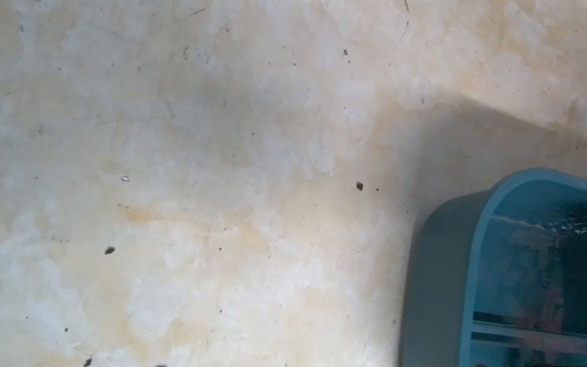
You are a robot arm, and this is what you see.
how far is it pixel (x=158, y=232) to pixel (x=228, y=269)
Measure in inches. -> roughly 1.6 inches
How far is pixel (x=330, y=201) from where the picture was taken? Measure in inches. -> roughly 8.2 inches
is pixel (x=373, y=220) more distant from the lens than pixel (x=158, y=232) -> yes
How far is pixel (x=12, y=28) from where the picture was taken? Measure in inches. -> roughly 7.1 inches
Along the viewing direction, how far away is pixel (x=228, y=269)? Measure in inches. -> roughly 7.6 inches
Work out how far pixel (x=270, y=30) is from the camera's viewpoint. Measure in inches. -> roughly 8.3 inches
